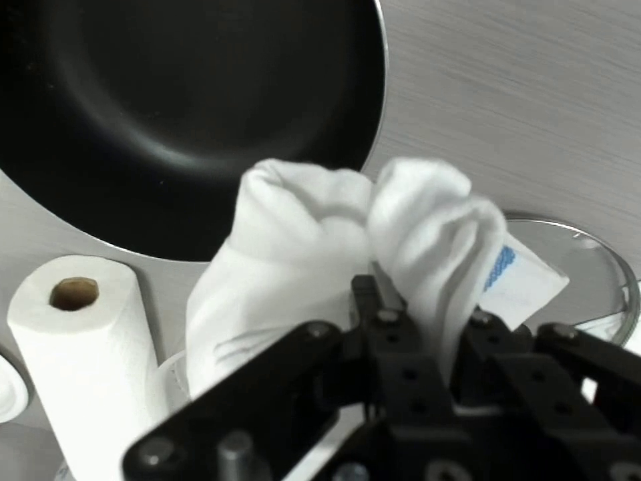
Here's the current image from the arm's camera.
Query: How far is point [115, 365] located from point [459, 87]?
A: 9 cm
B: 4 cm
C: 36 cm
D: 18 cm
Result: C
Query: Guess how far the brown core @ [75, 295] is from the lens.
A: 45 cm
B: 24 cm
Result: A
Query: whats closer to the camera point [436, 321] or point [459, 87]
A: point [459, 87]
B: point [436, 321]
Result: B
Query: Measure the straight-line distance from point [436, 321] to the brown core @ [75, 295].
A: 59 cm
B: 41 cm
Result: B
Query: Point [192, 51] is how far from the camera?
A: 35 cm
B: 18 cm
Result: A
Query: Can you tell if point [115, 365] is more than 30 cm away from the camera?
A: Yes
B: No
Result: A
